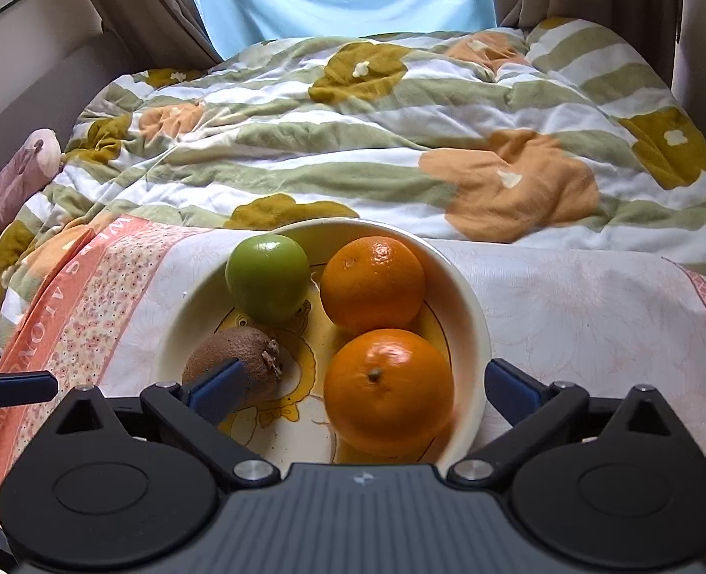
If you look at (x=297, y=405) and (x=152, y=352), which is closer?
(x=297, y=405)

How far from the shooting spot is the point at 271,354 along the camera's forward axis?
0.659 feet

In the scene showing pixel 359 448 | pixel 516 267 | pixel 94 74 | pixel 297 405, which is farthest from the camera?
pixel 94 74

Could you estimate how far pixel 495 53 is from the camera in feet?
2.491

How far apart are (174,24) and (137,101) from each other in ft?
1.278

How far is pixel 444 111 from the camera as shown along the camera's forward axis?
2.011ft

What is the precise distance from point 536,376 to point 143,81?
1.520 m

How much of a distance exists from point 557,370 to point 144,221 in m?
0.479

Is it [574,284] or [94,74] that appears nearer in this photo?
[574,284]

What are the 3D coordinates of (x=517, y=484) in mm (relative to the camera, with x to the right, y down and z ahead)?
(27, 33, 51)

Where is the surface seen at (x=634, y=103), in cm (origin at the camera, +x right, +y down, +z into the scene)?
(59.2, -38.2, 54.7)

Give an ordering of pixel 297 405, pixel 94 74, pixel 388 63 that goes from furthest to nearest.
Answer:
1. pixel 94 74
2. pixel 388 63
3. pixel 297 405

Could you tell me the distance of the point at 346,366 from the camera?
163 millimetres

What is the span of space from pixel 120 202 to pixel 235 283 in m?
0.815

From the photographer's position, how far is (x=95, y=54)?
1046 millimetres

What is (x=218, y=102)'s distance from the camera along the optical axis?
0.893 m

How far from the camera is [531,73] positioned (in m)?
0.655

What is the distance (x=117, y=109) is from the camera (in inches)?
40.01

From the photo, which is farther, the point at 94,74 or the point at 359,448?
the point at 94,74

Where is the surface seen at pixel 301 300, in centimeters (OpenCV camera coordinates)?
(-3.2, 0.8, 22.8)

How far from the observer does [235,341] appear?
0.192m

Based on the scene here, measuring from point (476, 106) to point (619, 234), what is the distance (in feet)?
1.122

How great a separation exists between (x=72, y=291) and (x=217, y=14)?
1450 millimetres
